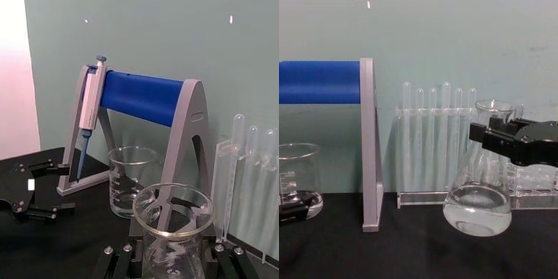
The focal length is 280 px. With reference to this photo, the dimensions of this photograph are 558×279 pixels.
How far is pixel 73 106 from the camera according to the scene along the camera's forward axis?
1.847 feet

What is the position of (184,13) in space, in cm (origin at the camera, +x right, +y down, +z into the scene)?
(7.7, -21.3, 46.9)

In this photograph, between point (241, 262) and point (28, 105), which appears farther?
point (28, 105)

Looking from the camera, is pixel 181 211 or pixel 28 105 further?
pixel 28 105

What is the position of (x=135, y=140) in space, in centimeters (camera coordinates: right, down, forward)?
(-0.8, 0.3, 65.2)

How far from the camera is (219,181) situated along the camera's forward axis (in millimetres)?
412

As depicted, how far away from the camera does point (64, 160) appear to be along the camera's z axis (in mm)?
600

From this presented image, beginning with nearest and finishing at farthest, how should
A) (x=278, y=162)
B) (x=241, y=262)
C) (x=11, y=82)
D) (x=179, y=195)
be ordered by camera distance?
(x=241, y=262) < (x=179, y=195) < (x=278, y=162) < (x=11, y=82)

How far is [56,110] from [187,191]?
851 mm

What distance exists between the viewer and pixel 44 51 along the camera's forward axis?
926 millimetres

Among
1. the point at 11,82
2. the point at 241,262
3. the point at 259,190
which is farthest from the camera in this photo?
the point at 11,82

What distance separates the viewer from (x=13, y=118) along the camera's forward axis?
103.8 centimetres

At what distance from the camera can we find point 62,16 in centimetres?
78.9

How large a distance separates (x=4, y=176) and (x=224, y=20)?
1.272 feet

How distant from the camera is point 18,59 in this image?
98.4 centimetres

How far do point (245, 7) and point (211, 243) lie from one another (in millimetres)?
361

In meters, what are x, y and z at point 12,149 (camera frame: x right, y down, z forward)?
(-0.471, 0.036, 1.073)

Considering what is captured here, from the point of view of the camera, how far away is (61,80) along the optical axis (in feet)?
2.866

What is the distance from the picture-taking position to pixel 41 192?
618 millimetres

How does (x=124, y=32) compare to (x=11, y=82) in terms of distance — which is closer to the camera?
(x=124, y=32)

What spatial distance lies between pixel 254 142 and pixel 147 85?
7.19 inches

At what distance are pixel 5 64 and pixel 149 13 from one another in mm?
639

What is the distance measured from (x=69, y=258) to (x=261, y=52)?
16.24 inches
